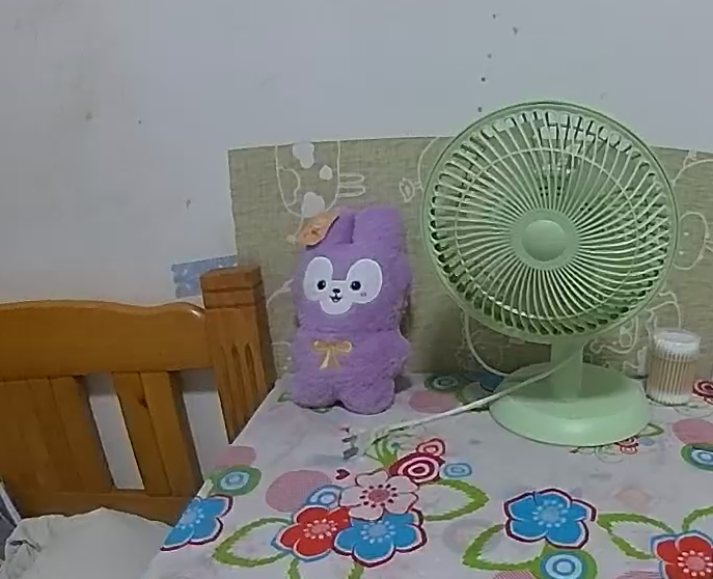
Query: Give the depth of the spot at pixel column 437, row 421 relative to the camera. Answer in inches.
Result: 25.3 in.
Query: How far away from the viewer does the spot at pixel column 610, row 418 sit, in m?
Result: 0.586 m.
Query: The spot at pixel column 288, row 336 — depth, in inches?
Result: 31.3 in.
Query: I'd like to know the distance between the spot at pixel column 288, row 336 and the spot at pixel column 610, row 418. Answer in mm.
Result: 402 mm.
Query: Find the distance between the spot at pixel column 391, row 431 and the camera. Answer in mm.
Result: 635 mm.
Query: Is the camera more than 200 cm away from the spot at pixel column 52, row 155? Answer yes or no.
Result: No.
